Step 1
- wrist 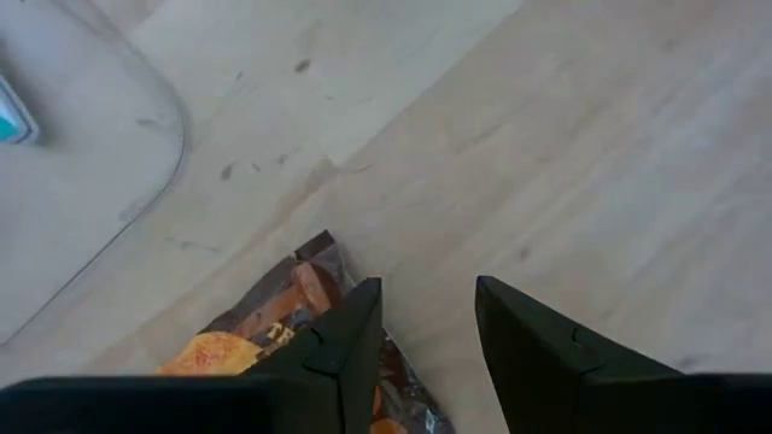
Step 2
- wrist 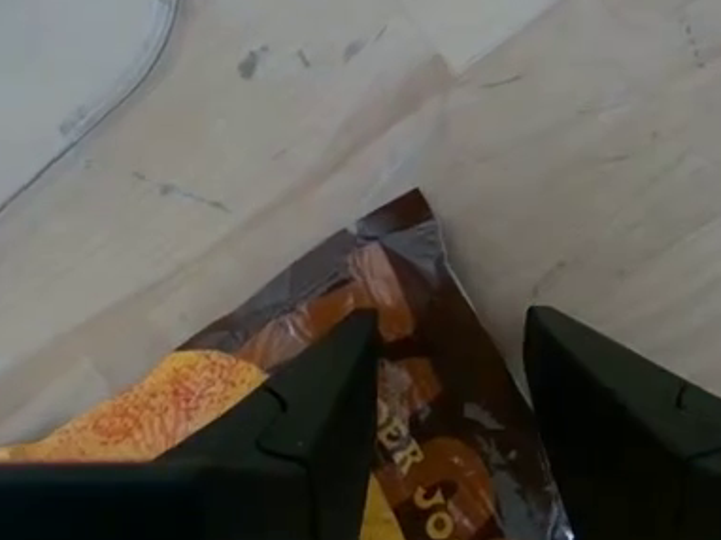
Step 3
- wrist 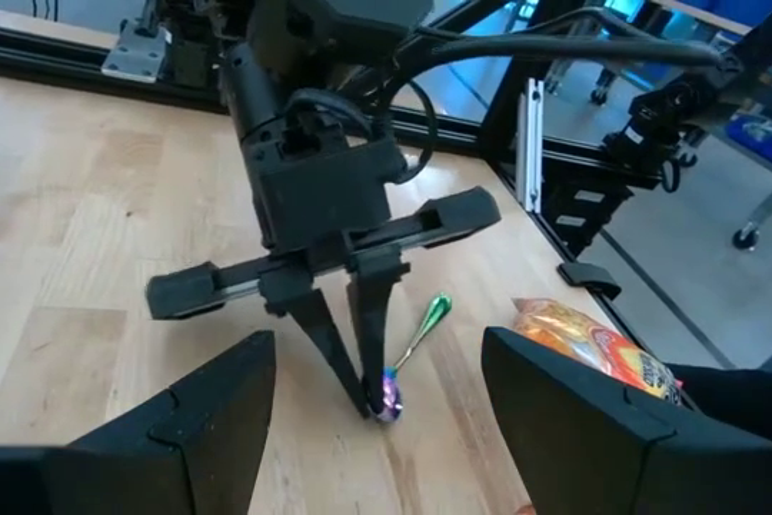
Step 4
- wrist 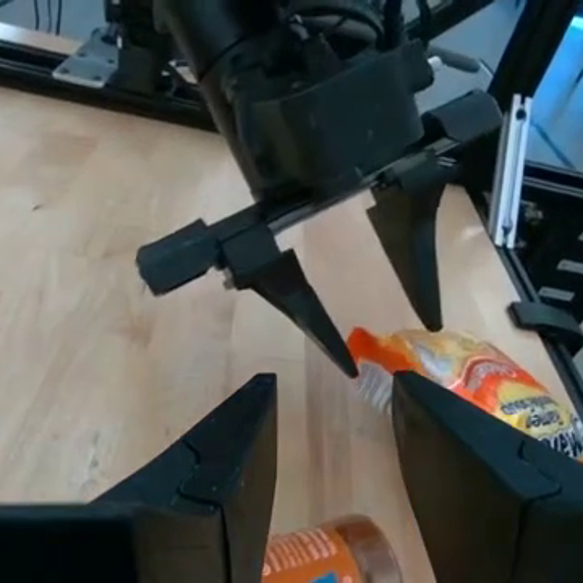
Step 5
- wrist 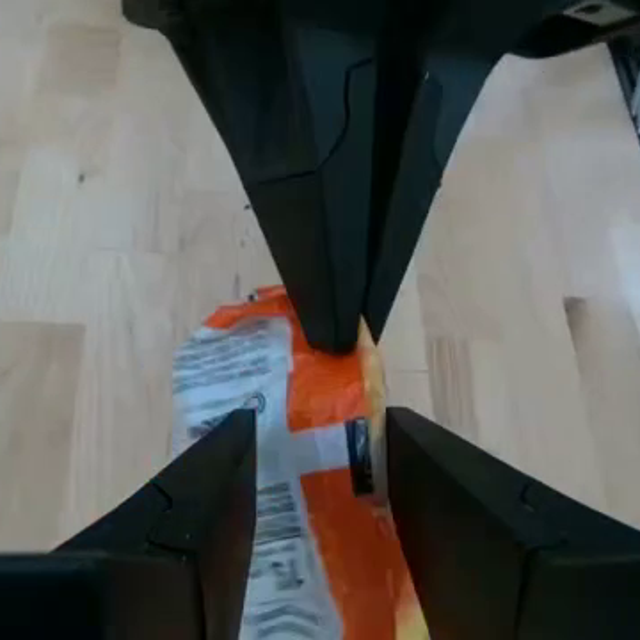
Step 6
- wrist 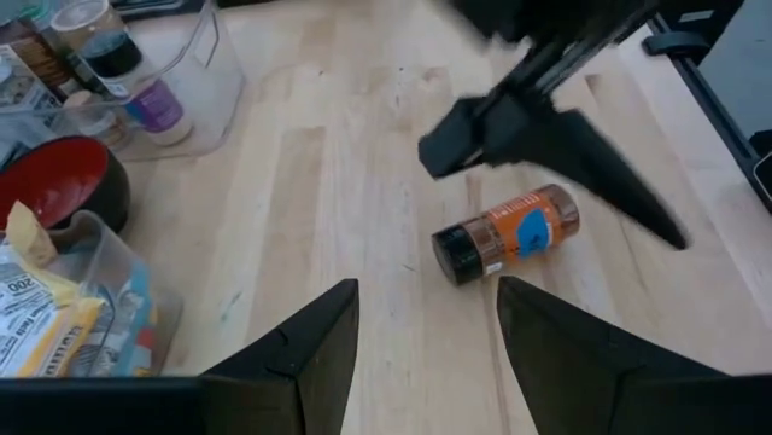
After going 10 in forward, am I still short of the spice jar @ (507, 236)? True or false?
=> false
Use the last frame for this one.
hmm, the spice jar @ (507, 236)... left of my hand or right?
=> Right.
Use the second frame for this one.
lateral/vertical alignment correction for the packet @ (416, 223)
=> 0.2 in to the left and 0.8 in up, then it's aligned.
